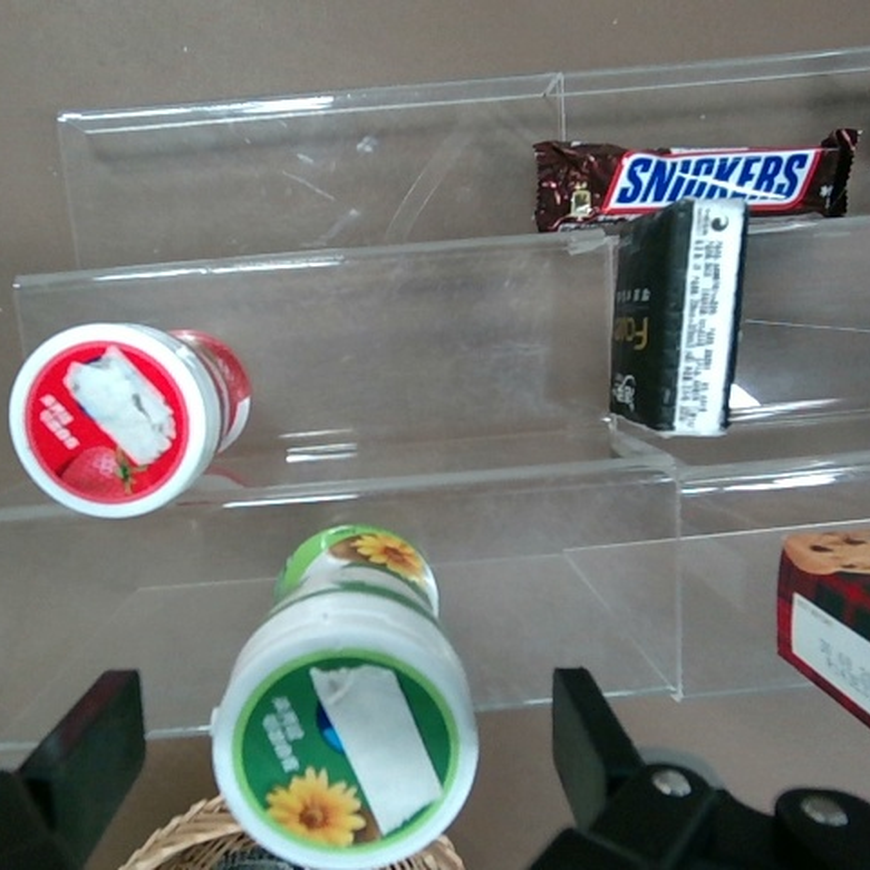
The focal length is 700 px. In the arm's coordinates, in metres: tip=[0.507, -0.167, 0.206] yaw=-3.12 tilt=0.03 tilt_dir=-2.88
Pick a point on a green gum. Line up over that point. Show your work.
Green gum: at (345, 716)
Going straight down, the gripper lands at: (350, 675)
Gap right in the image: about 0.000 m
Gap up in the image: about -0.001 m
Image right, in the arm's axes = (cos(yaw), sin(yaw)) = (cos(-3.12), sin(-3.12)) = (-1.000, -0.022)
Image up, in the arm's axes = (-sin(yaw), cos(yaw)) = (0.022, -1.000)
Move = gap right * image right + gap up * image up = 0.000 * (-1.000, -0.022) + (-0.001) * (0.022, -1.000) = (0.000, 0.001) m
Target = tip + move = (0.507, -0.167) + (0.000, 0.001) = (0.507, -0.166) m
Distance to move = sqrt(0.000^2 + 0.001^2) = 0.001 m
Lined up already (within 0.02 m)? 0.001 < 0.02, so yes
